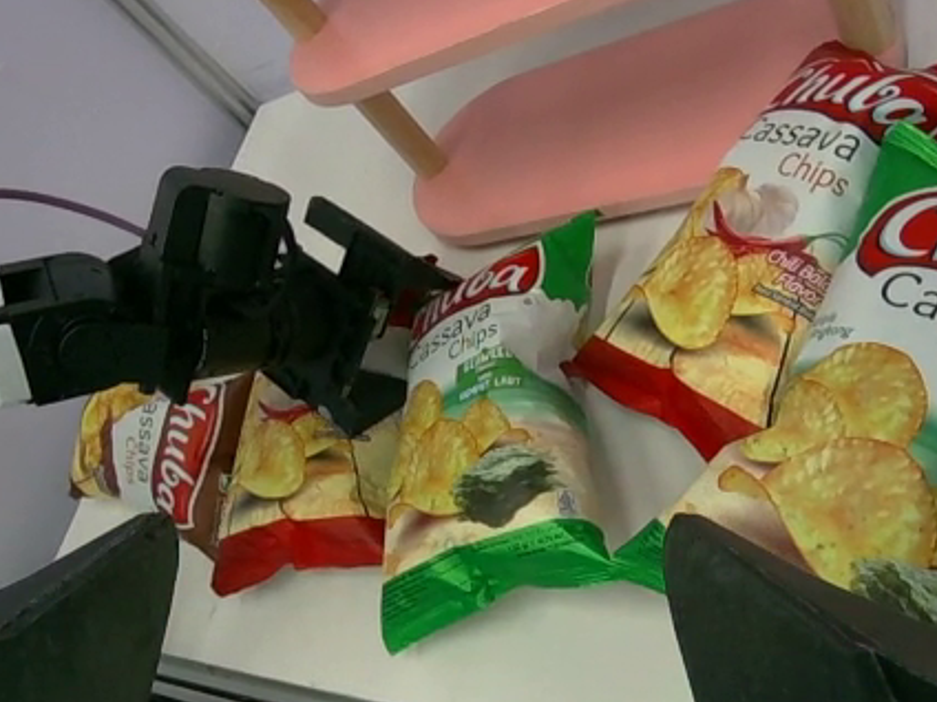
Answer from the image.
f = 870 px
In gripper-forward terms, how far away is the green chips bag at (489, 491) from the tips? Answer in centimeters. Close to 20.4 centimetres.
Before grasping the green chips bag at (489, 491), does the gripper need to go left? no
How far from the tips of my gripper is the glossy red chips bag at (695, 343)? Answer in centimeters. Roughly 36.3 centimetres.
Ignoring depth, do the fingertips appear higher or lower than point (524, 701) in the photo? The fingertips are higher in the photo.
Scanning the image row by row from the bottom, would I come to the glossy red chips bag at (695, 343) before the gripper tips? No.
